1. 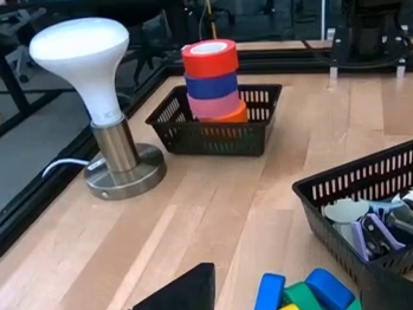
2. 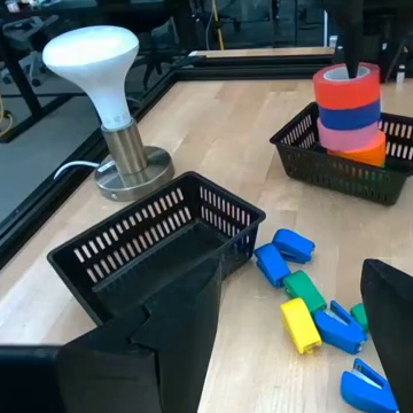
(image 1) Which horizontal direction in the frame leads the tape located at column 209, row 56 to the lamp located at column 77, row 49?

Left

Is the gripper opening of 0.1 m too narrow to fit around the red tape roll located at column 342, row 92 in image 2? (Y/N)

N

